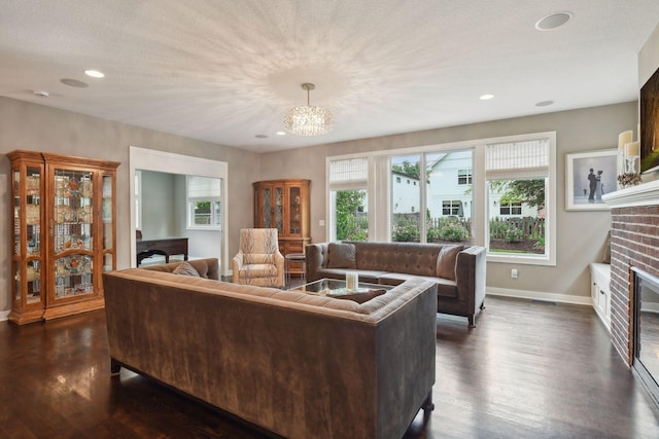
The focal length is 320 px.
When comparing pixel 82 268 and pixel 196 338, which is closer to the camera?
pixel 196 338

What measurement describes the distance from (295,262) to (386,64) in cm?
427

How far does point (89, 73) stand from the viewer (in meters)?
3.19

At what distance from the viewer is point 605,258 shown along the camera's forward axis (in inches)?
168

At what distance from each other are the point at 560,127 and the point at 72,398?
5.99m

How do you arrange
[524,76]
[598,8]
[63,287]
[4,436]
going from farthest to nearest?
1. [63,287]
2. [524,76]
3. [598,8]
4. [4,436]

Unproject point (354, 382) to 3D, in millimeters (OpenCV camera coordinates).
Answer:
(106, 687, 1361)

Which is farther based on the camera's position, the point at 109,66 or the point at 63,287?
the point at 63,287

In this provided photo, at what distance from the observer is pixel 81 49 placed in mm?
2736

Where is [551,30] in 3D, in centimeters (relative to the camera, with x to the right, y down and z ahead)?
(171, -146, 250)

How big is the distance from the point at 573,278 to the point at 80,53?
615cm

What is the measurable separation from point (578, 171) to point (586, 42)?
227 cm

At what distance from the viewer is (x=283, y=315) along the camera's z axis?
1.53 metres

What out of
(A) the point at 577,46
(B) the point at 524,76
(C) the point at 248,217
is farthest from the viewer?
(C) the point at 248,217

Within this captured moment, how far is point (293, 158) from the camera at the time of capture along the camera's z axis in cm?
683

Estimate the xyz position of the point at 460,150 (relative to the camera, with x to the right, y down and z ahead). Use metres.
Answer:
(2.13, -1.12, 5.26)

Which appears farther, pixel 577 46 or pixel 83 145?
pixel 83 145

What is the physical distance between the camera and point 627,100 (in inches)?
161

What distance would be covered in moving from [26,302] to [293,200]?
4.19 m

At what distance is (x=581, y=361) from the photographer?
8.89 ft

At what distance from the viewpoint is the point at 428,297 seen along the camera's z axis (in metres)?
1.93

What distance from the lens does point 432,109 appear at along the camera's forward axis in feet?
14.3

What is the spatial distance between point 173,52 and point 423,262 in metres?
3.69
